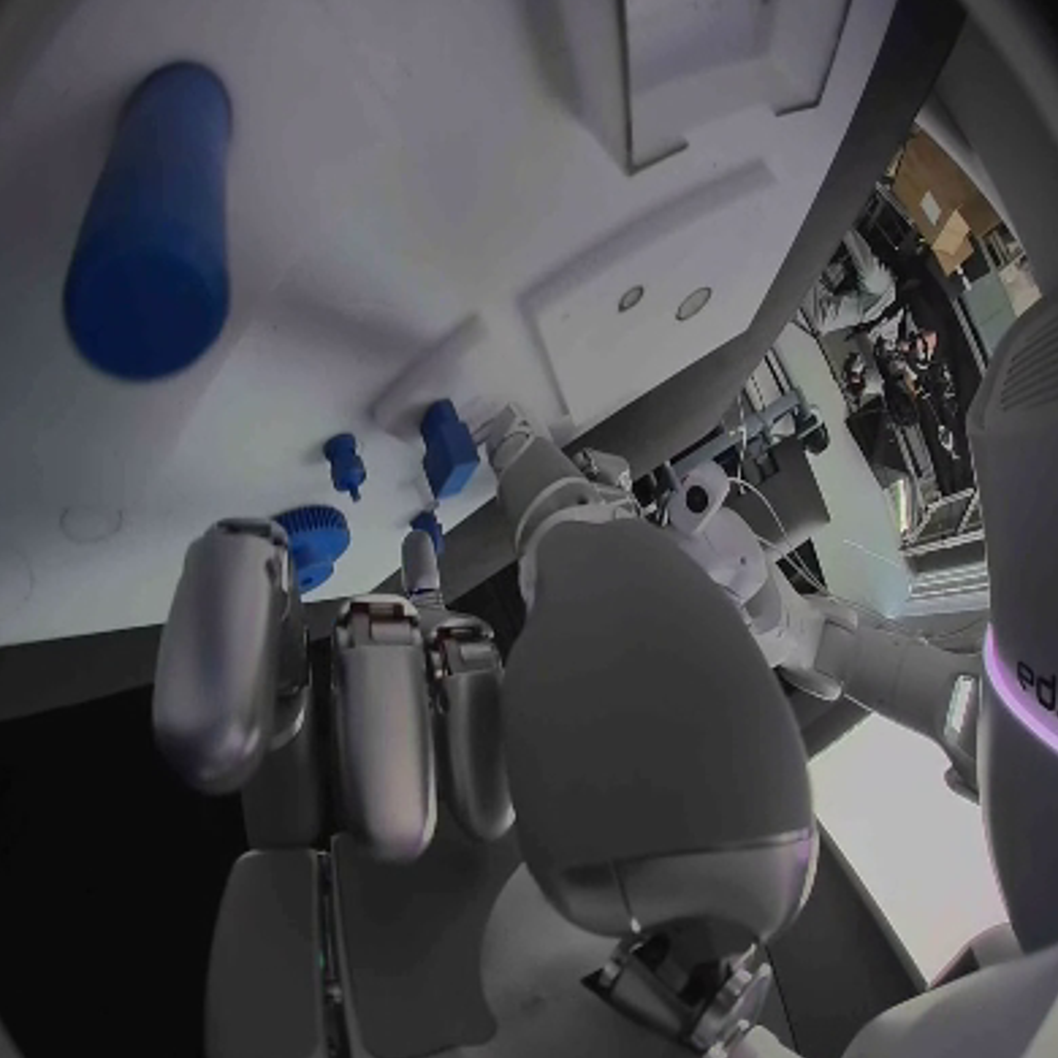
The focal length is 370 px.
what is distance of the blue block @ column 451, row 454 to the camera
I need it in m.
0.127 m.
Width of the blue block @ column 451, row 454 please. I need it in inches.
0.8 in.
